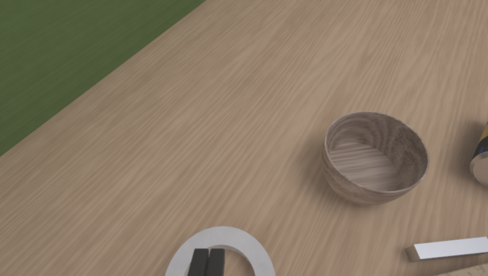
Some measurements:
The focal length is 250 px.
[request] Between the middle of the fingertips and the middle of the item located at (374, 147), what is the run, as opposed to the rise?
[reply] 20cm
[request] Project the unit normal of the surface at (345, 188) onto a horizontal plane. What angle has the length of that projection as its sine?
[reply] 86°
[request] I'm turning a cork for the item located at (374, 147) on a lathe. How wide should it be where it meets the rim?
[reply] 11cm
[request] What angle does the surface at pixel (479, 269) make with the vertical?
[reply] 89°
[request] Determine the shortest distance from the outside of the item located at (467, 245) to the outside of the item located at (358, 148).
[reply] 5cm
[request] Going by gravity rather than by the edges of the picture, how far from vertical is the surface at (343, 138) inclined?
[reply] 15°
